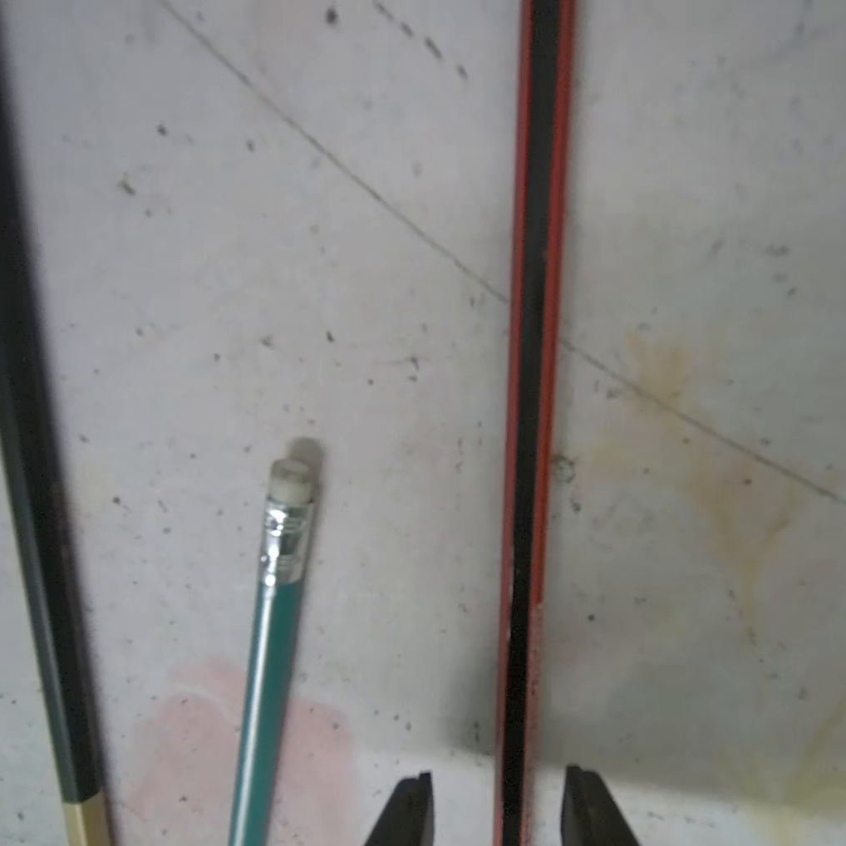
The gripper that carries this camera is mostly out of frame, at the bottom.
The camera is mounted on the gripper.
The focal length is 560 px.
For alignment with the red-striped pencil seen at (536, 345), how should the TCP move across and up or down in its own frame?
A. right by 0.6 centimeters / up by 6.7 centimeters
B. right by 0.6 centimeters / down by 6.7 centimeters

A

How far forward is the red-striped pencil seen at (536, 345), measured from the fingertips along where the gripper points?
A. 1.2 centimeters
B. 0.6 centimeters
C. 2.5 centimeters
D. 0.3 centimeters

C

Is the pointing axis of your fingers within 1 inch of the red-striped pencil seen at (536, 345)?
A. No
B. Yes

A

